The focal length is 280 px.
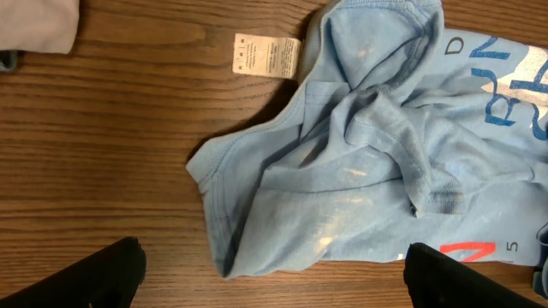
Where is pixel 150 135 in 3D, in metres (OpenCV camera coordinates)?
(-0.085, -0.013, 0.189)

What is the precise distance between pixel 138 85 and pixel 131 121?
24mm

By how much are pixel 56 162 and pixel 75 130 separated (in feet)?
0.082

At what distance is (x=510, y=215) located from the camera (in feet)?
0.783

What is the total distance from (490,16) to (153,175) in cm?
28.4

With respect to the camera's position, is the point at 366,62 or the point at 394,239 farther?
the point at 394,239

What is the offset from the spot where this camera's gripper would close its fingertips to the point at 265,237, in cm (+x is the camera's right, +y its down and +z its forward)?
(-0.6, 2.3, 9.7)

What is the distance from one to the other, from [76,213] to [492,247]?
1.103 ft

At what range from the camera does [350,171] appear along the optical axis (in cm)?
19.2

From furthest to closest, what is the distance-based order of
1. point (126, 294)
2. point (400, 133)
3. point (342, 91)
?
point (342, 91) → point (400, 133) → point (126, 294)

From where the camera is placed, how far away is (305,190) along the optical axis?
0.617 ft

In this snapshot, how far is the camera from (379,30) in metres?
0.183

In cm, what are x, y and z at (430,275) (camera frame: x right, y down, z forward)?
(4.6, 3.6, 8.1)

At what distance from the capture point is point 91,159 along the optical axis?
185 millimetres

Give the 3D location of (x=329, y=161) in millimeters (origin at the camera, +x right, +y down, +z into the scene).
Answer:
(36, 4, 185)

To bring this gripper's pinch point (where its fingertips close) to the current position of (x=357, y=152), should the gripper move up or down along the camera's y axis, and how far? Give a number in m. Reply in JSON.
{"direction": "up", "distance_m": 0.035}

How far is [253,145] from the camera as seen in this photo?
0.199 meters

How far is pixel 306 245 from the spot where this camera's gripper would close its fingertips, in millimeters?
108

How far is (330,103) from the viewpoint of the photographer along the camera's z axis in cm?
19.3

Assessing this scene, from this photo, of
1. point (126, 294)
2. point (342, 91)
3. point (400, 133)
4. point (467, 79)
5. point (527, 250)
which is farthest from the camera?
point (527, 250)

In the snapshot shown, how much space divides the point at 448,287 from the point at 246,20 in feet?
0.595

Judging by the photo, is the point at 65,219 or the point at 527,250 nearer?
the point at 65,219

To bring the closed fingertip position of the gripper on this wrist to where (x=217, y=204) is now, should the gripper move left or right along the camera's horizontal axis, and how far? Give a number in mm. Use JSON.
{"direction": "left", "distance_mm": 39}

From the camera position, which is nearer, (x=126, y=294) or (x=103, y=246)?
(x=126, y=294)

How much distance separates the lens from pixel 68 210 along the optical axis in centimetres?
18.8

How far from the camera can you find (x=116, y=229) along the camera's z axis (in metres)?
0.196

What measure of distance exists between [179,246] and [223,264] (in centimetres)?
3.5
